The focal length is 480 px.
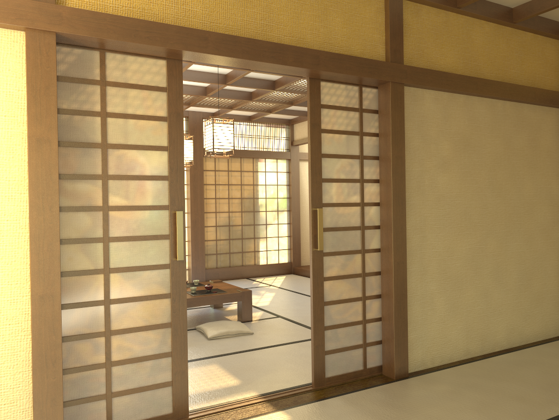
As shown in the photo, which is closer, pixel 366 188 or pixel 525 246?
pixel 366 188

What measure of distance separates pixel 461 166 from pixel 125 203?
2.75 m

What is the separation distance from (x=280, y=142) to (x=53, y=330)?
723 cm

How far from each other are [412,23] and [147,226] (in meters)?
2.57

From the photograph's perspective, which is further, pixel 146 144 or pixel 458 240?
pixel 458 240

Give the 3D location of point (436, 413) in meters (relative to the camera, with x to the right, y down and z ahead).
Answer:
(0.98, 1.27, 3.01)

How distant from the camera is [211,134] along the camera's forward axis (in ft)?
15.1

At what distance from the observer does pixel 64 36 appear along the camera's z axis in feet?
8.42

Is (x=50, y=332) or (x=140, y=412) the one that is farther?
(x=140, y=412)

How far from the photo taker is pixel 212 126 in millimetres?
4565

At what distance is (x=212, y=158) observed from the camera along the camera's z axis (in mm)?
8682

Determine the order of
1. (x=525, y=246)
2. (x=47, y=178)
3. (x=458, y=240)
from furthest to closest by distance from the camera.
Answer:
1. (x=525, y=246)
2. (x=458, y=240)
3. (x=47, y=178)

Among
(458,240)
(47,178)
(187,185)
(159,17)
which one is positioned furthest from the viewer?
(187,185)

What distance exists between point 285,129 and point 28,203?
7.24 meters

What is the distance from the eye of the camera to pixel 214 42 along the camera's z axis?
2.91 metres

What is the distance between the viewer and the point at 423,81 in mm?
3766

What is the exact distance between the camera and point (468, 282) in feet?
13.5

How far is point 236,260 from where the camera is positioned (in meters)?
8.91

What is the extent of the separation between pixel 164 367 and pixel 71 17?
2.04m

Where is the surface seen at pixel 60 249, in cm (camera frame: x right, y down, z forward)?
(-121, 22, 268)

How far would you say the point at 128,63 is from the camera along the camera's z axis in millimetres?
2860

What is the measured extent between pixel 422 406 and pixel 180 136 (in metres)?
2.31

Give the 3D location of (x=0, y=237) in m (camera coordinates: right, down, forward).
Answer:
(-1.40, 0.14, 2.43)
